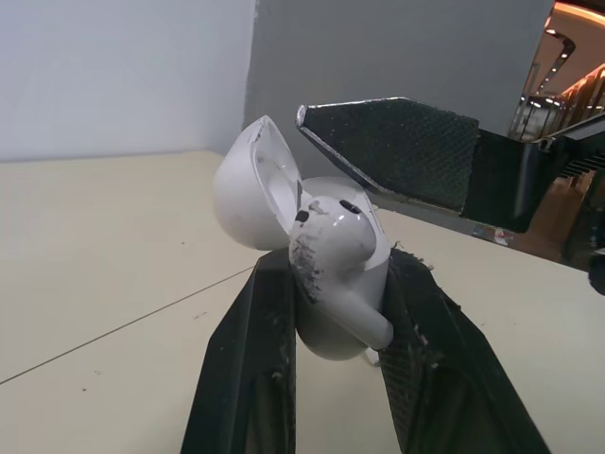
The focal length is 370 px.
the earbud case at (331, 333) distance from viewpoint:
7.4cm
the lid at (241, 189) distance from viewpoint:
7.1cm
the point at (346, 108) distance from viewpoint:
8.9cm
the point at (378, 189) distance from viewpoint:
9.0cm
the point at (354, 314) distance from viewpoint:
6.9cm
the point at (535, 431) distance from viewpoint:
5.4cm
